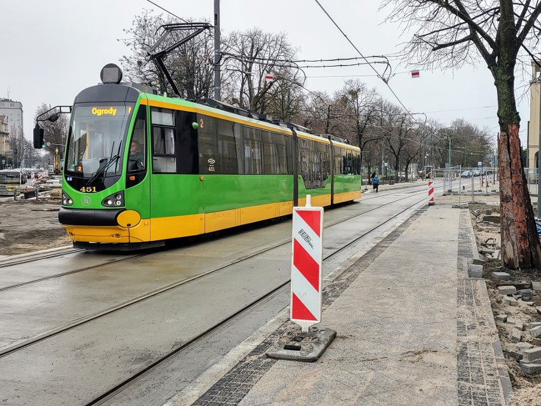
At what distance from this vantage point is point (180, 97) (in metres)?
13.3

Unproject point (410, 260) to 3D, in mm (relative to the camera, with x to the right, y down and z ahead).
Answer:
(2733, 1116, 10461)

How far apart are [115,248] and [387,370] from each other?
315 inches

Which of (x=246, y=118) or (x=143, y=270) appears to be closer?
(x=143, y=270)

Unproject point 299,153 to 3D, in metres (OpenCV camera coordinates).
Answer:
(1.12, -1.92, 20.80)

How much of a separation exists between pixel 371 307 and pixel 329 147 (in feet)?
64.8

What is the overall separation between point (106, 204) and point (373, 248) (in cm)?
586

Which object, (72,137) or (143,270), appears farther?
(72,137)

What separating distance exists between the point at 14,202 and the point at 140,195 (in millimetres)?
24647

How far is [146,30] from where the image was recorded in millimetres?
32812

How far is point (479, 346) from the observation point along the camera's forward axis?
5180mm

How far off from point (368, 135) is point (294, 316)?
63.3 meters

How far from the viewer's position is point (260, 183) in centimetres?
1672

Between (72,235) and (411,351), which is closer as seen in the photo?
(411,351)

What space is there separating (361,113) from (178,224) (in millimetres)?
49616

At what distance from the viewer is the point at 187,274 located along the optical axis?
30.3ft

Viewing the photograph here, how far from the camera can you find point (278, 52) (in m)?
38.5

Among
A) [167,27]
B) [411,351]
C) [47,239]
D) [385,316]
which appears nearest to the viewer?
[411,351]

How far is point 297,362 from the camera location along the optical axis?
483 centimetres

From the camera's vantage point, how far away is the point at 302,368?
4680 millimetres

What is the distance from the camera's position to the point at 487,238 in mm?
15180

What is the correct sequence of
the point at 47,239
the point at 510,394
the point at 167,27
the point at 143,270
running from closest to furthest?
the point at 510,394 < the point at 143,270 < the point at 47,239 < the point at 167,27

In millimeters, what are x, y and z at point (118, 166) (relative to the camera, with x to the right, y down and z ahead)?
(-3051, -739, 10750)
